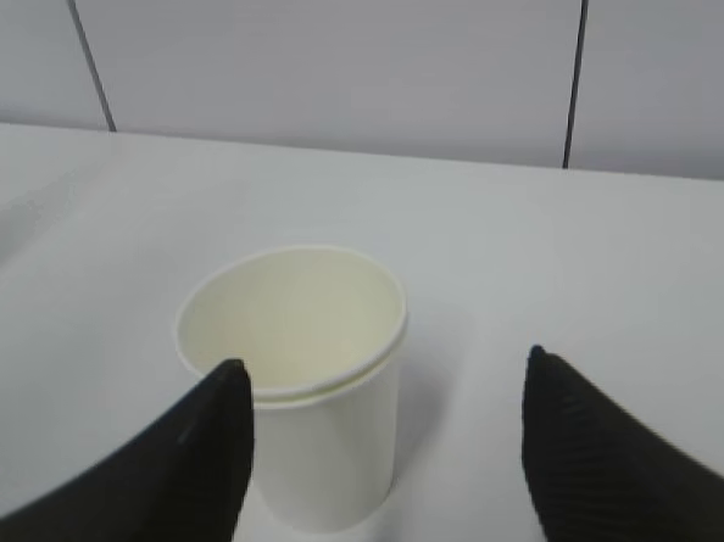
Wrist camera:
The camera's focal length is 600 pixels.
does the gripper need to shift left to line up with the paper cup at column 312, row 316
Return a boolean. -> True
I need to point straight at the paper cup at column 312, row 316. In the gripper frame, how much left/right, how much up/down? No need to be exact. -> Left: 3 centimeters, then down: 4 centimeters.
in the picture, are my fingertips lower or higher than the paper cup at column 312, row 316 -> Lower.
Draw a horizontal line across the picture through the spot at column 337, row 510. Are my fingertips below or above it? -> Above.
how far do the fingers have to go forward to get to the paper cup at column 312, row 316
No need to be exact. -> 11 centimeters.
